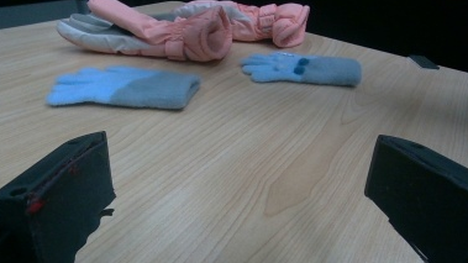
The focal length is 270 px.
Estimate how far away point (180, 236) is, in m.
0.140
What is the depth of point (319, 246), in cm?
13.8
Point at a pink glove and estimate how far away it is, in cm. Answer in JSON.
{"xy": [194, 38], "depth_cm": 28.9}
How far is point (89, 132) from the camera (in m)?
0.207
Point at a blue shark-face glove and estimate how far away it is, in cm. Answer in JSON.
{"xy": [275, 67], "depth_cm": 31.0}
